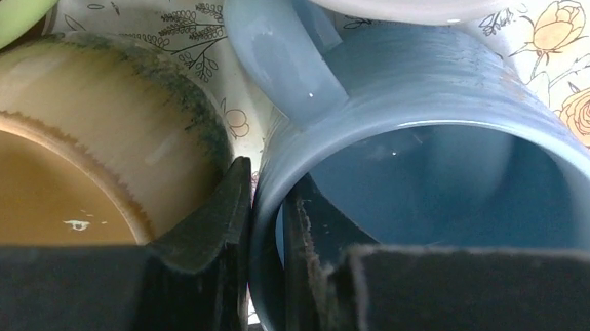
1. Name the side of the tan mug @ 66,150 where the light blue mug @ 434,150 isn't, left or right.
left
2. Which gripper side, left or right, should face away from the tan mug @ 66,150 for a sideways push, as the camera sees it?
right
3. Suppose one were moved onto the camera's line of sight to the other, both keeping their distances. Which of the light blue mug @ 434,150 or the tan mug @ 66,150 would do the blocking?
the tan mug
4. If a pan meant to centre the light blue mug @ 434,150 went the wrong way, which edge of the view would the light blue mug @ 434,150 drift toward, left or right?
right
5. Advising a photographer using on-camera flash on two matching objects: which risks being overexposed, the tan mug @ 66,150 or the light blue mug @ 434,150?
the tan mug
